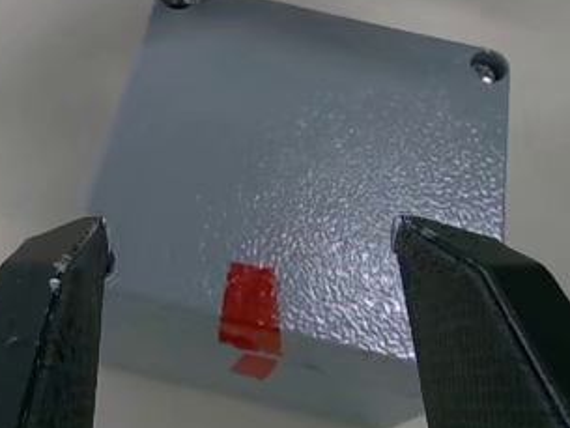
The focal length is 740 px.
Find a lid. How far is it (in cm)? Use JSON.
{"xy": [322, 163], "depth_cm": 13.5}
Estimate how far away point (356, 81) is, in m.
0.14
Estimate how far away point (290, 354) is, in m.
0.13
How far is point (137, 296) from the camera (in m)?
0.12
